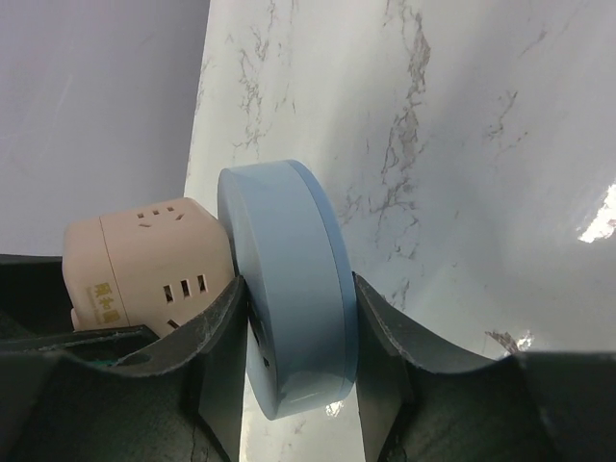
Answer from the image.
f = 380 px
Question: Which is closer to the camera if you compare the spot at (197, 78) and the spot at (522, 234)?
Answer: The spot at (522, 234).

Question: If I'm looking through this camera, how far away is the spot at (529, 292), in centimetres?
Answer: 13.7 cm.

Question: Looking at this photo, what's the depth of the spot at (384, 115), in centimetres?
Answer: 18.5 cm.

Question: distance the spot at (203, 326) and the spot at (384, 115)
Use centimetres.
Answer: 13.9 cm.

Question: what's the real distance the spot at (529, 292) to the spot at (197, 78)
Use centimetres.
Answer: 39.4 cm.

